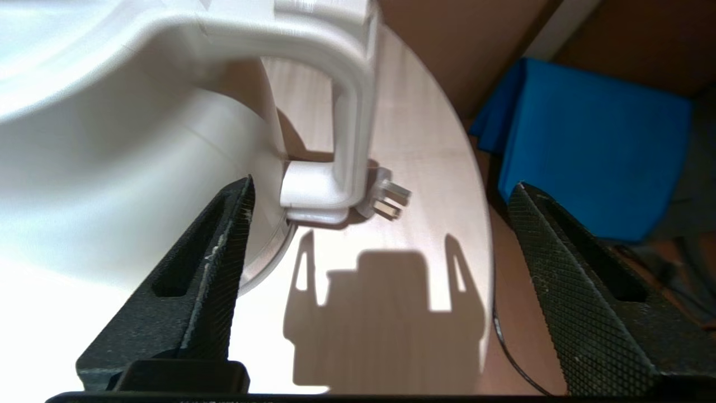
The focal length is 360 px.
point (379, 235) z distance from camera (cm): 26
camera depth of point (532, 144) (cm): 50
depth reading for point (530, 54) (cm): 58
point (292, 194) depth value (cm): 20
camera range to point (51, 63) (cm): 8
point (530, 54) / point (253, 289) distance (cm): 57
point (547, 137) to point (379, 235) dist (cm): 37
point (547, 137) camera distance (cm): 50
